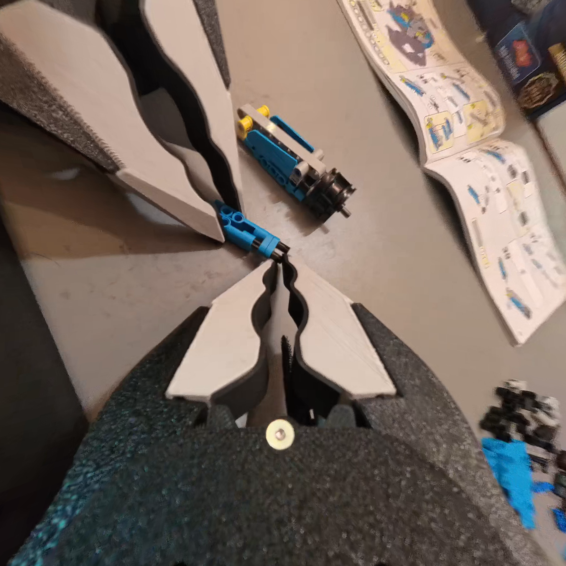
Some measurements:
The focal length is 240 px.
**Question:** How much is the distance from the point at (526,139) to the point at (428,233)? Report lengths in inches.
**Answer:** 8.7 inches.

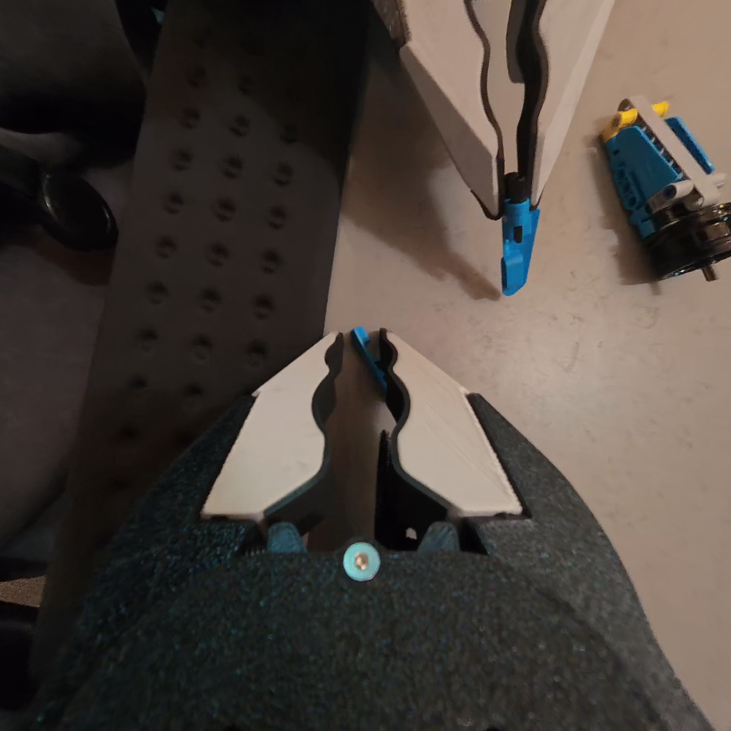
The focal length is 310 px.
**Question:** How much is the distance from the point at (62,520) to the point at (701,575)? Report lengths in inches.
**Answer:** 11.4 inches.

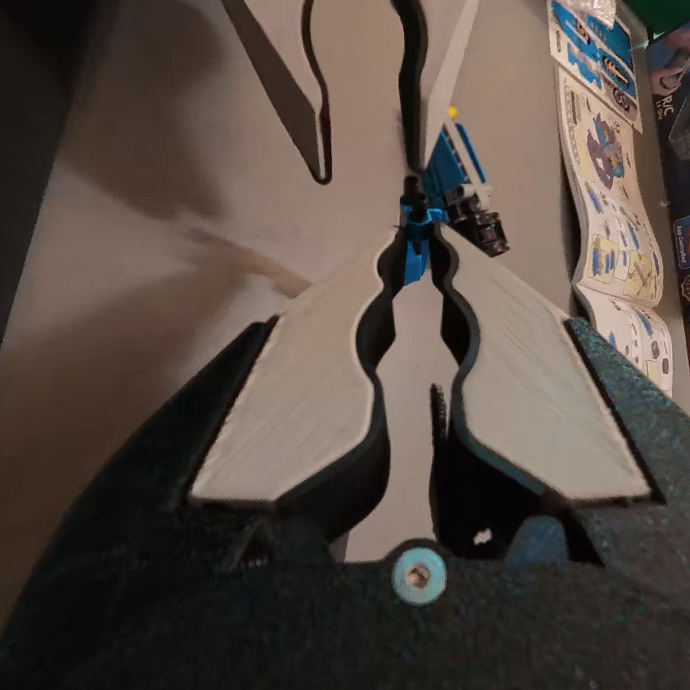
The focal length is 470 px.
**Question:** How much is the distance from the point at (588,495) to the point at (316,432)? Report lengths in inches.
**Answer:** 1.6 inches.

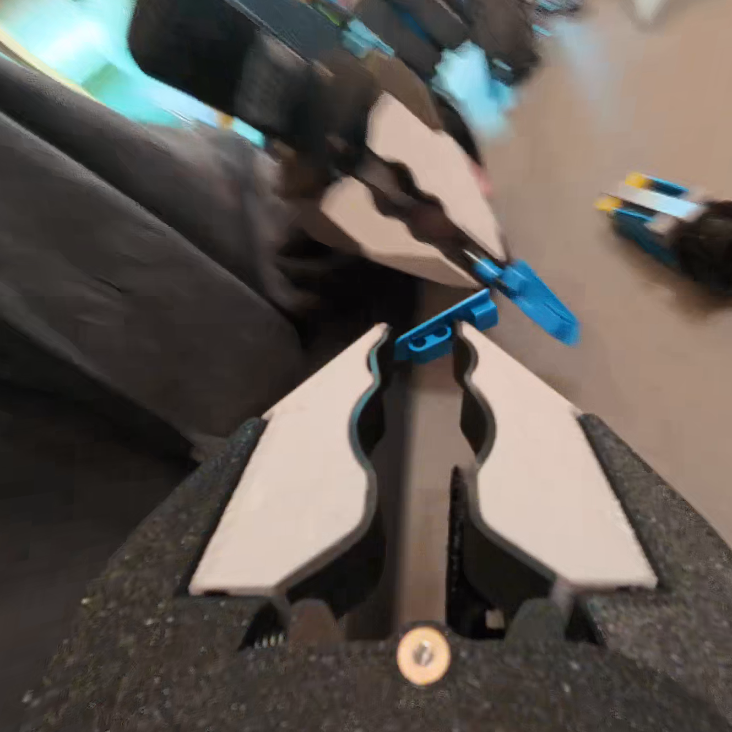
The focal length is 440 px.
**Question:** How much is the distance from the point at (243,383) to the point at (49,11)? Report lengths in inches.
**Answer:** 221.2 inches.

